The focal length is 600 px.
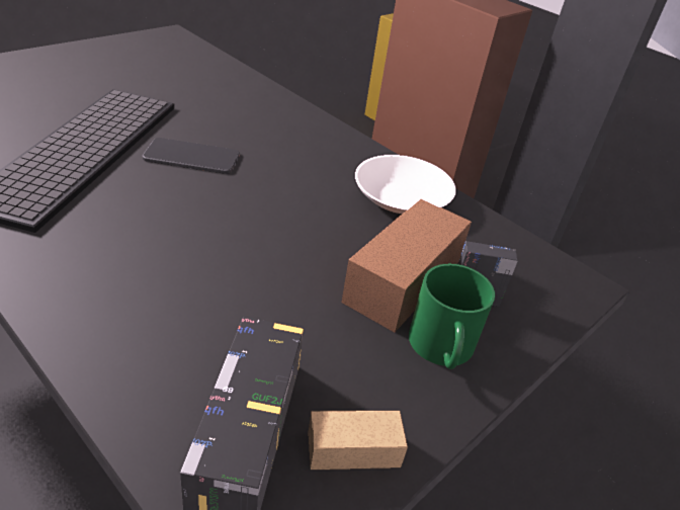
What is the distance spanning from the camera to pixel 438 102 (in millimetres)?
2057

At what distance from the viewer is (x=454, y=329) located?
707mm

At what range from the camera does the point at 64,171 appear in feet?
3.096

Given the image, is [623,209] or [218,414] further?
[623,209]

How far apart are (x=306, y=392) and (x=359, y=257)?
185 millimetres

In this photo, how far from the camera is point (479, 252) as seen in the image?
2.609 ft

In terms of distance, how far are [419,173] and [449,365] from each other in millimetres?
462

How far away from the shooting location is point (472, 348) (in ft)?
2.443

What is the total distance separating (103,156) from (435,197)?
55.8 cm

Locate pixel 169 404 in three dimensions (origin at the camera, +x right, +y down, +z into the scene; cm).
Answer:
(-18.6, 16.3, 65.7)

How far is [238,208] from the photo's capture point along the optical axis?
3.123 ft

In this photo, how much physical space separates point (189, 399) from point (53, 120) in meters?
0.684

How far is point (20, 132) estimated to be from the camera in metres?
1.049

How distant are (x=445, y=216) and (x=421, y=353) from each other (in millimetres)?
220

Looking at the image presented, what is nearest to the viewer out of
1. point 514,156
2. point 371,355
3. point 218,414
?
point 218,414

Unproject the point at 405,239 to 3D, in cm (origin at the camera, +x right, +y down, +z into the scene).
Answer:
(8.9, -2.1, 81.4)

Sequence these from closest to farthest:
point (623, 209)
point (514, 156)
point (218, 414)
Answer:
point (218, 414), point (514, 156), point (623, 209)

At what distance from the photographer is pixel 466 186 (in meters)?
2.250

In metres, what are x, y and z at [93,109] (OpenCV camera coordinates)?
(-0.451, -0.266, 1.107)

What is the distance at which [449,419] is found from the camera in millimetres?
686

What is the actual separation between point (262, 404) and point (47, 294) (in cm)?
35.2
